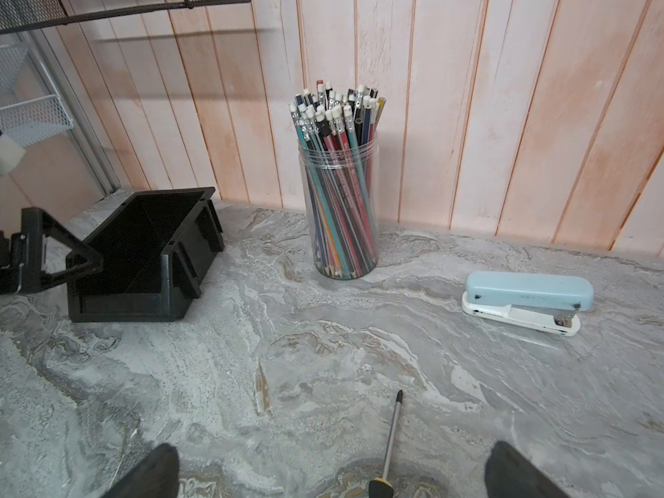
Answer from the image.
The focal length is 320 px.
[request] In normalised coordinates running from -1 at the left edge to +1 at the right edge, is the pale blue stapler's horizontal coordinate positive or negative?
[reply] positive
[request] After a quarter turn to the right, which edge would the pale blue stapler be closer to, the bottom or top?
[reply] bottom
